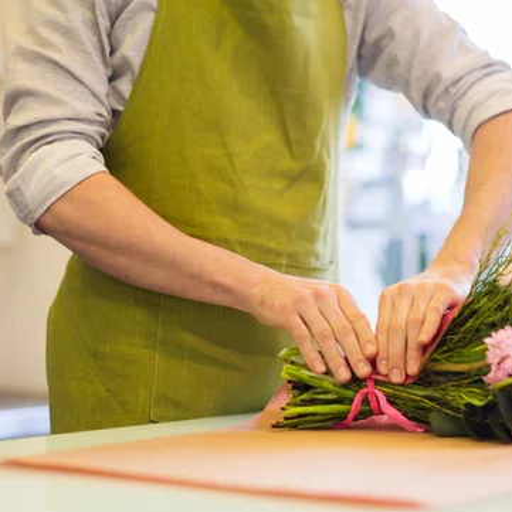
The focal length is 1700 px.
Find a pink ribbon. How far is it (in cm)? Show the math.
Position in the image: (379, 409)
Opposite edges: (355, 397), (424, 430)
Size in pixels = √((424 - 355)² + (430 - 397)²) = 76 px
Actual size ≈ 9.1 cm
Distance = focal length · actual size / size in pixels = 1700 · 9.1 / 76 = 203.6 cm
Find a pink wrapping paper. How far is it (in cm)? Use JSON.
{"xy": [443, 465], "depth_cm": 171.7}
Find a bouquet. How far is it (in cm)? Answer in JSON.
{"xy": [504, 359], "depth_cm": 184.3}
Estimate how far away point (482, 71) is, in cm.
254.8
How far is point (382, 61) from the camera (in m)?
2.63
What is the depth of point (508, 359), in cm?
183.6
